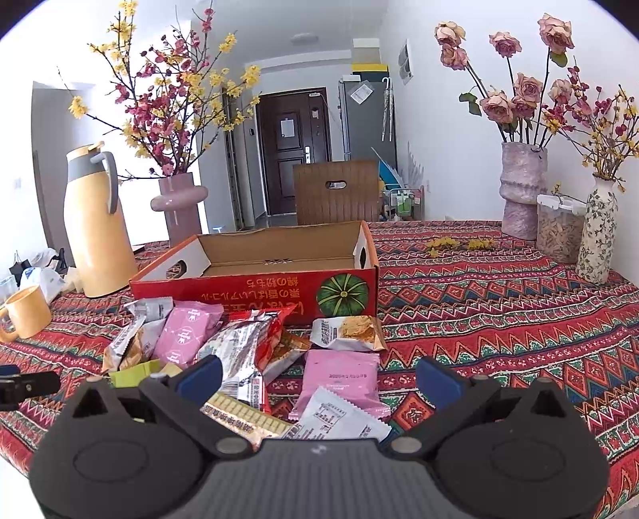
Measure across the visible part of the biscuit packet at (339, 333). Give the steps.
Real size ~ 7.4 cm
Endpoints: (311, 333), (383, 333)
Size in the image = 383 - 311 = 72 px
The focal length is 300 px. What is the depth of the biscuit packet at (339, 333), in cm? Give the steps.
Distance from the camera = focal length * real size / size in the image = 300 * 7.4 / 72 = 30.8 cm
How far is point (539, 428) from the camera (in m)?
0.050
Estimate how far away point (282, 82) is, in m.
3.758
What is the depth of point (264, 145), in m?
4.445
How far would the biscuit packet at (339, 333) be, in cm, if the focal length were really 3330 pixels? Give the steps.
Distance from the camera = focal length * real size / size in the image = 3330 * 7.4 / 72 = 342.2 cm
